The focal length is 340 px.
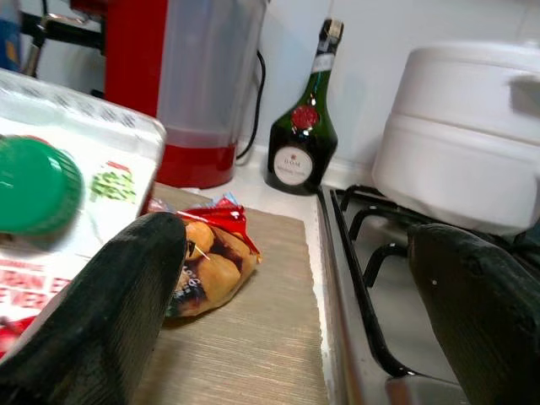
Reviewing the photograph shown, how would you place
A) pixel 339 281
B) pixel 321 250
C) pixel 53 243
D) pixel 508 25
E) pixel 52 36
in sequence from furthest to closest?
1. pixel 508 25
2. pixel 52 36
3. pixel 321 250
4. pixel 339 281
5. pixel 53 243

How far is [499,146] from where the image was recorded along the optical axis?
316 mm

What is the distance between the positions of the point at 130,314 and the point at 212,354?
4.72 inches

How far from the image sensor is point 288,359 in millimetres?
177

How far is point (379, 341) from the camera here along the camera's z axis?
19.1cm

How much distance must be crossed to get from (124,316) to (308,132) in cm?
43.0

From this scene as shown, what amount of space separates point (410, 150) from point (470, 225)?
9.6 centimetres

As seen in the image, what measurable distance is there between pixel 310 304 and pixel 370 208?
152 millimetres

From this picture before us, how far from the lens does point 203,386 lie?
150mm

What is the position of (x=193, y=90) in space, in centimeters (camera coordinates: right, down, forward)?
(-8.0, -11.6, 37.6)

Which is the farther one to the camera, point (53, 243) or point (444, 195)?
point (444, 195)

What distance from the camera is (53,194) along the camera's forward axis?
96 mm

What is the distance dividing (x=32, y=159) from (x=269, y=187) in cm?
41.5

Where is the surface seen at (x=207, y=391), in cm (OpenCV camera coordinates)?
(-2.6, 8.4, 14.8)

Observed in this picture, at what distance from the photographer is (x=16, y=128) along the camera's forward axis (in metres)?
0.107

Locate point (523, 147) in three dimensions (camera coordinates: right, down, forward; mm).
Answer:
(235, -45, 312)

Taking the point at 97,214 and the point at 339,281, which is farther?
the point at 339,281

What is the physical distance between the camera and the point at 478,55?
0.318 m

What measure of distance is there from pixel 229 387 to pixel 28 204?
0.113m

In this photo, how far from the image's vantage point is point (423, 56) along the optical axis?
0.366 meters

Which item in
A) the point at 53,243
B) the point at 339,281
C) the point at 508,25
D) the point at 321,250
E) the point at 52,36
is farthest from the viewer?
the point at 508,25

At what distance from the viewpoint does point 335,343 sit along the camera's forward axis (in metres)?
0.200

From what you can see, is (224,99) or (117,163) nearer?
(117,163)
